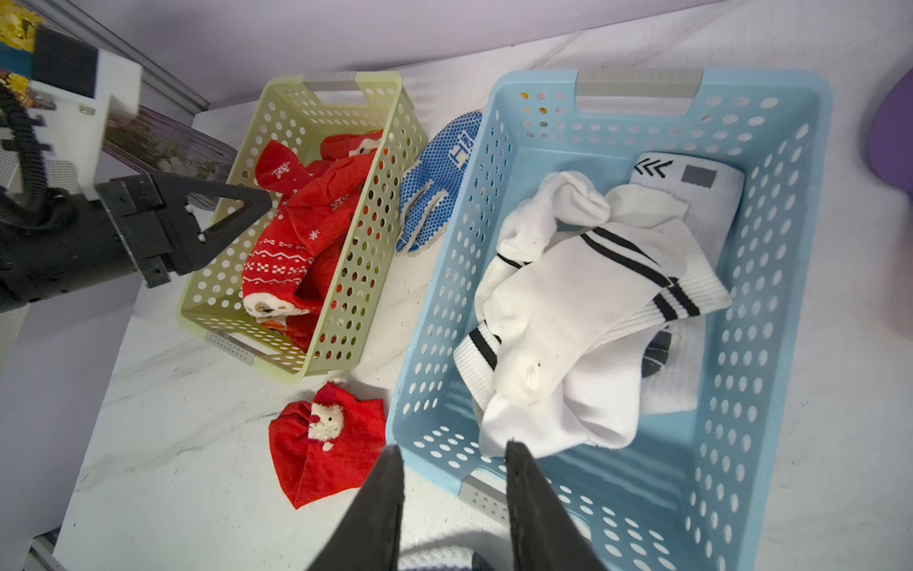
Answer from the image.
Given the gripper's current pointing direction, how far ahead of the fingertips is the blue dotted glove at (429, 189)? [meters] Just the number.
0.296
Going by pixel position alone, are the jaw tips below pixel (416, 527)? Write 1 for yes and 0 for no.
0
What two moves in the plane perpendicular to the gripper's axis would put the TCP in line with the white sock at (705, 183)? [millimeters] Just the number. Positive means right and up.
[+201, +38]
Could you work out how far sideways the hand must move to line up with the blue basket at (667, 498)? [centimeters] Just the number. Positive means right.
+15.6
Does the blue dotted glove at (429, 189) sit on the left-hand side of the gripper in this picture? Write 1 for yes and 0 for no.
1
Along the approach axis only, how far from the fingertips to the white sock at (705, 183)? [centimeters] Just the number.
19.9
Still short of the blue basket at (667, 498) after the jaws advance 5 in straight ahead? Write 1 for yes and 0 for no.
0
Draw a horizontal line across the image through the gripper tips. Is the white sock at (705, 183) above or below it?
above
